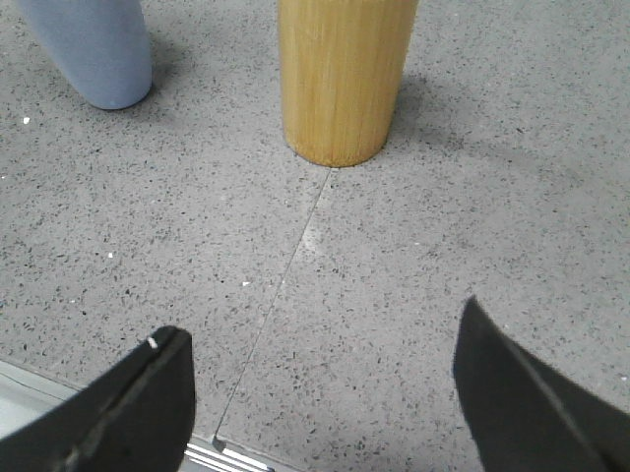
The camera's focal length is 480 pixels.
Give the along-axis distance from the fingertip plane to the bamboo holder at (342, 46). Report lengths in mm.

Around 184 millimeters

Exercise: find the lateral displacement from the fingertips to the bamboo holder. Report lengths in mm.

12 millimeters to the right

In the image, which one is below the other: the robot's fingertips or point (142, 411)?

Point (142, 411)

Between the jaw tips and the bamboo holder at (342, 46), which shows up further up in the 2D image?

The bamboo holder at (342, 46)

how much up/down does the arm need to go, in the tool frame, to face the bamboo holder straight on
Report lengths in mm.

69 millimeters up

